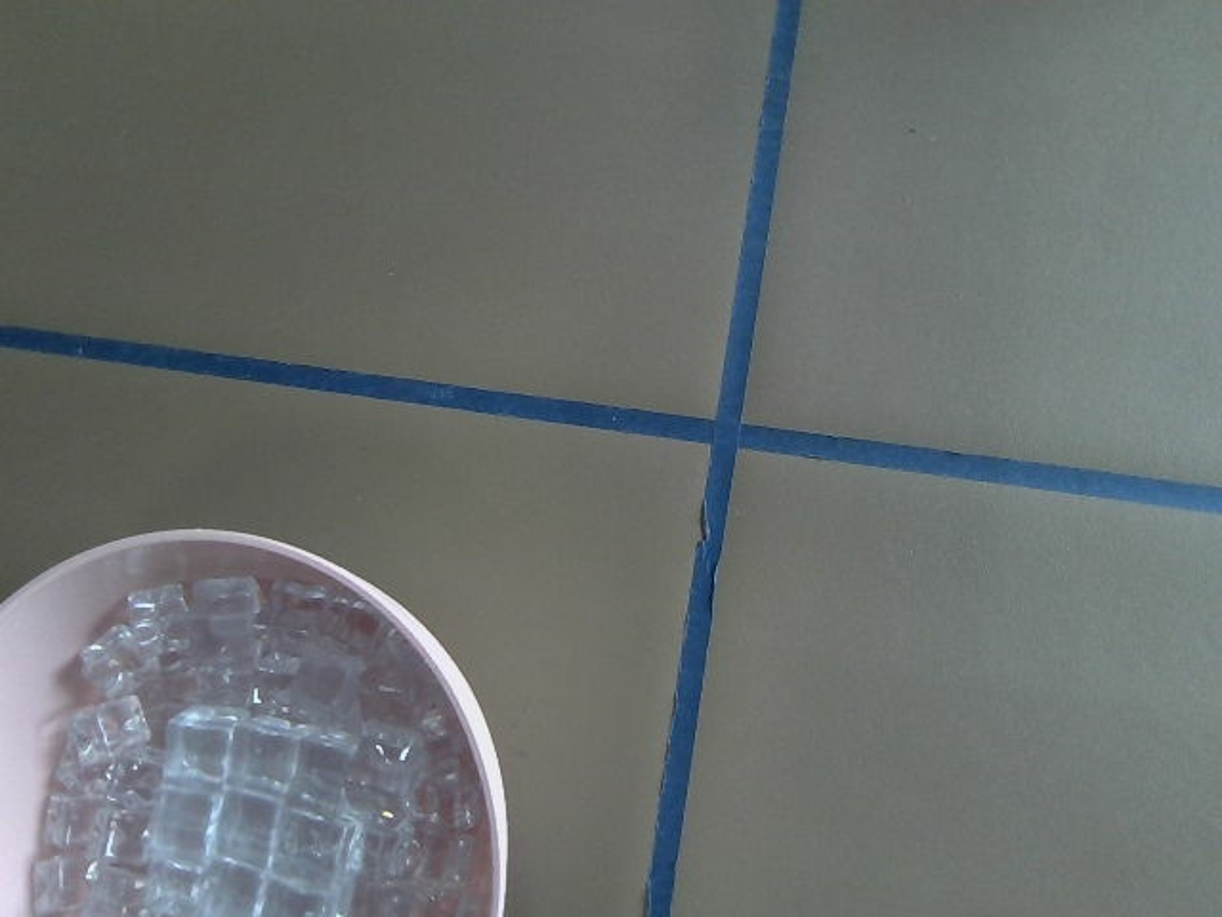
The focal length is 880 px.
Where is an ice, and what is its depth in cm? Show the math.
Location: (73, 816)
Edges: (71, 848), (75, 797)
Apparent size = √((75 − 71)² + (848 − 797)²) = 51 px
Actual size ≈ 1.9 cm
Depth = focal length × actual size / apparent size = 880 × 1.9 / 51 = 32.8 cm
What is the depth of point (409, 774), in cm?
30.7
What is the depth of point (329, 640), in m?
0.322
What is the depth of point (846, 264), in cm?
36.3
